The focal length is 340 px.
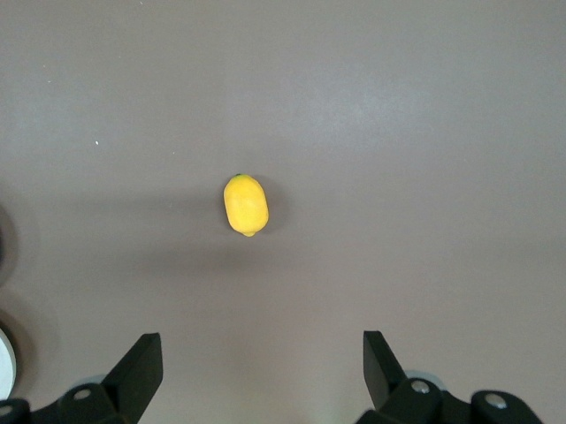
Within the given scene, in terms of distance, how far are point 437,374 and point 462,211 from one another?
288mm

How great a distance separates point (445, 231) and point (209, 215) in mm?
373

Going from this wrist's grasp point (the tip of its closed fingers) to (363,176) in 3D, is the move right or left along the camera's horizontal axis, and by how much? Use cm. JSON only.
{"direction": "right", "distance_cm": 13.1}

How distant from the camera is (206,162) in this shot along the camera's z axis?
523 mm

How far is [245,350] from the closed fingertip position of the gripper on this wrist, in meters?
0.459

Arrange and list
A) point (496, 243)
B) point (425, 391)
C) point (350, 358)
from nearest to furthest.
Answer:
1. point (425, 391)
2. point (496, 243)
3. point (350, 358)

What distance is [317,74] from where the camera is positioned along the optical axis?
495mm

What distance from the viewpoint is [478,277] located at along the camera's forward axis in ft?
1.811

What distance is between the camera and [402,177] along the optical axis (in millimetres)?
522

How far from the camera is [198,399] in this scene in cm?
60.5

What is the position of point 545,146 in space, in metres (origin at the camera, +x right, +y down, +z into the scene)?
(0.390, -0.101, 0.509)

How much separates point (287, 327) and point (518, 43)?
551 millimetres

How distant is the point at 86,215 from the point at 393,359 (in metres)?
0.552

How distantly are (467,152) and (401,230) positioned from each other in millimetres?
152

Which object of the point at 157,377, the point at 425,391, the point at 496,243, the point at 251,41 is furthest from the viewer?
the point at 496,243

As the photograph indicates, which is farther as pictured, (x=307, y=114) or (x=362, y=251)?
(x=362, y=251)

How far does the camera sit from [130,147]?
1.705 feet

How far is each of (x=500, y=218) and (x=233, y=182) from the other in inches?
16.46

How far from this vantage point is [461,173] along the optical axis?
20.44 inches

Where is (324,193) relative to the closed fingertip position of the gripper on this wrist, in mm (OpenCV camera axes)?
(71, -91, 366)

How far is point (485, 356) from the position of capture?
579 mm

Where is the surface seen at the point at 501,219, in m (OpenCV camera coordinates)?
(0.340, 0.010, 0.532)

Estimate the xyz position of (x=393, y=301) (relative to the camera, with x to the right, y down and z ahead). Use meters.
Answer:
(0.178, 0.146, 0.563)

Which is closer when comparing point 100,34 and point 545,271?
point 100,34

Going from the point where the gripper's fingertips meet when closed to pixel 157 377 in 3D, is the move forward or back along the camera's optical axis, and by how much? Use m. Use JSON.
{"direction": "back", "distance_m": 0.019}

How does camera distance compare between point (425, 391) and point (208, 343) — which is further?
point (208, 343)

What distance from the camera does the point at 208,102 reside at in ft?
1.657
